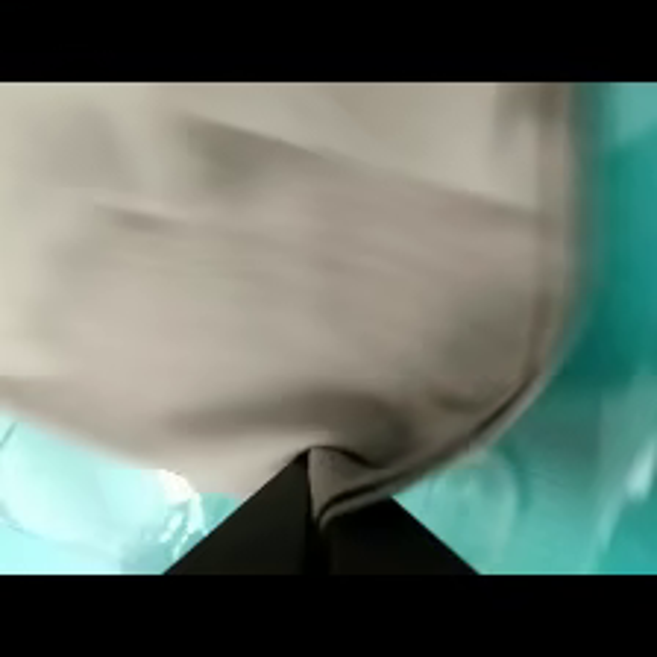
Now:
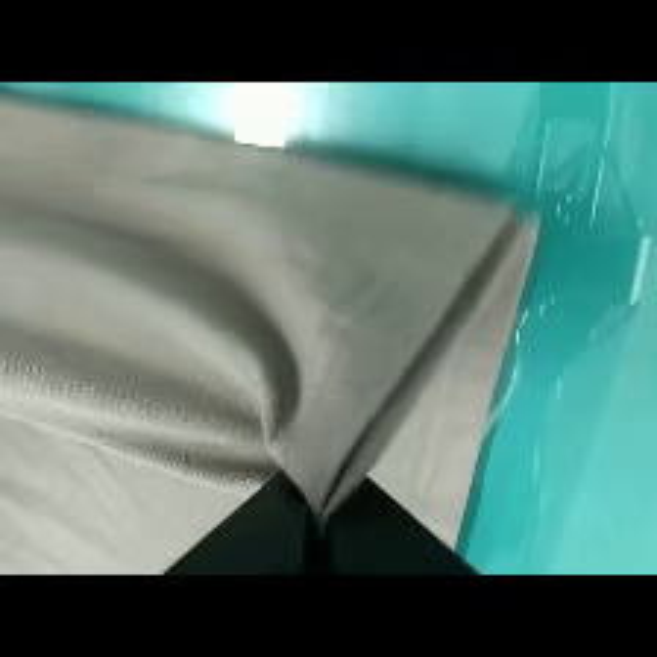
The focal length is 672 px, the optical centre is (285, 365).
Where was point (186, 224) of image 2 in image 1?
out of view
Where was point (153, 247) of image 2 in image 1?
out of view
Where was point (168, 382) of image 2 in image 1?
out of view
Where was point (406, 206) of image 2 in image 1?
out of view
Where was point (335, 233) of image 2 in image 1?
out of view
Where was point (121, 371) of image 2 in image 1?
out of view
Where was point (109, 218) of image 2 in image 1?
out of view
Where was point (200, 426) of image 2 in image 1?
out of view
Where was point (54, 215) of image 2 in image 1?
out of view
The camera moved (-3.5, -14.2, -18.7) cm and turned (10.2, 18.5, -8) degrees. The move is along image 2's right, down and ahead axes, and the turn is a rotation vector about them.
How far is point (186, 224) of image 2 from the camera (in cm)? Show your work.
Match in image 1: out of view, so can't triangulate
Depth ~ 25.5 cm
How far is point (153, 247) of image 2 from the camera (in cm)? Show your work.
Match in image 1: out of view, so can't triangulate
Depth ~ 25.9 cm
